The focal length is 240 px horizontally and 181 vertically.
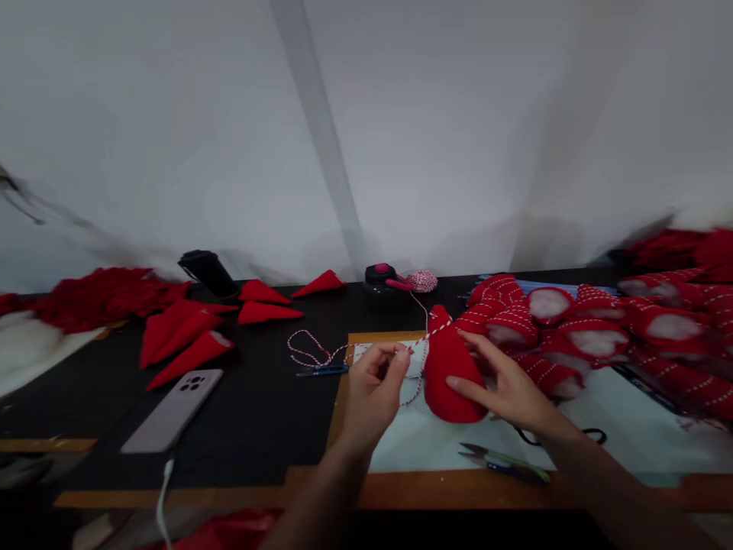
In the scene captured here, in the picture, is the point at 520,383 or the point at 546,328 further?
the point at 546,328

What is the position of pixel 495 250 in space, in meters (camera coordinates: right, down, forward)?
(0.375, -0.093, 0.666)

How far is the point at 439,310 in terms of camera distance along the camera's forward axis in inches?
10.77

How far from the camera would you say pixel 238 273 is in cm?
90.6

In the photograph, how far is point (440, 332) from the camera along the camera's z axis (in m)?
0.260

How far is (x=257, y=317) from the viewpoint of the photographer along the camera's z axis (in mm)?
644

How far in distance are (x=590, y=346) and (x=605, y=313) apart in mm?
81

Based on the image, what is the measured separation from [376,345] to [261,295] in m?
0.582

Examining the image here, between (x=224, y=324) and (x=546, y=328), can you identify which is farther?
(x=224, y=324)

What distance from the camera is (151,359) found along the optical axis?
0.596 meters

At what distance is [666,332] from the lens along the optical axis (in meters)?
0.332

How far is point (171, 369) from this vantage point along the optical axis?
1.751ft

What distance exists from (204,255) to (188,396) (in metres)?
0.462

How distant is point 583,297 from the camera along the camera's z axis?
0.403 metres

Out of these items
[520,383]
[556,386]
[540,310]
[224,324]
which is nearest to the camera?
[520,383]

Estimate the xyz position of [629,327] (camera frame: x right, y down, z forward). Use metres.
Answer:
(0.435, 0.116, 0.360)

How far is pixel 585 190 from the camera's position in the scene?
1.963ft

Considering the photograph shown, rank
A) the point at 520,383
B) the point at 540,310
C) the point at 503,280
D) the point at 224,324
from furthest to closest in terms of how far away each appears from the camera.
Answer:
the point at 224,324 → the point at 503,280 → the point at 540,310 → the point at 520,383

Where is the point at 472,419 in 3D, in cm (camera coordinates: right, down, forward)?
(11.0, 19.8, 24.0)

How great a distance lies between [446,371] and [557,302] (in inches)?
12.76

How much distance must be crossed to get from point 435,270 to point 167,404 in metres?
0.714

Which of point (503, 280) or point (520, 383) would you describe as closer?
point (520, 383)

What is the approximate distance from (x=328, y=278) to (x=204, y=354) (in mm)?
365
